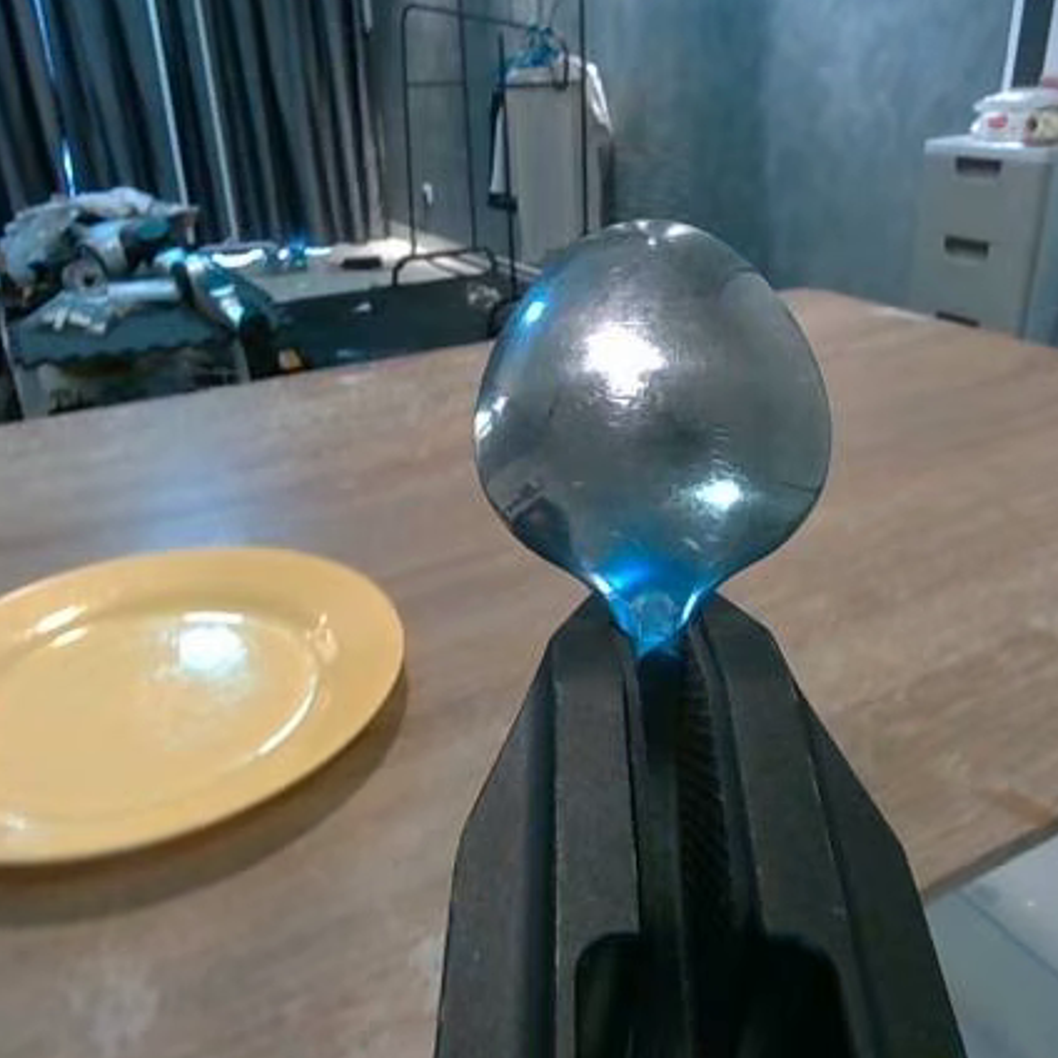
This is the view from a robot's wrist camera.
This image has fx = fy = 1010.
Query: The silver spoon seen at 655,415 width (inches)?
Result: 1.7 in.
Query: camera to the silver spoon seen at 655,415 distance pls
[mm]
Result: 110 mm.
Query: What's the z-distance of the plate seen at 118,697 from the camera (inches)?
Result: 16.1 in.
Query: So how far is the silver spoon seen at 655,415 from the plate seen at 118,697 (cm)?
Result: 36.2 cm.
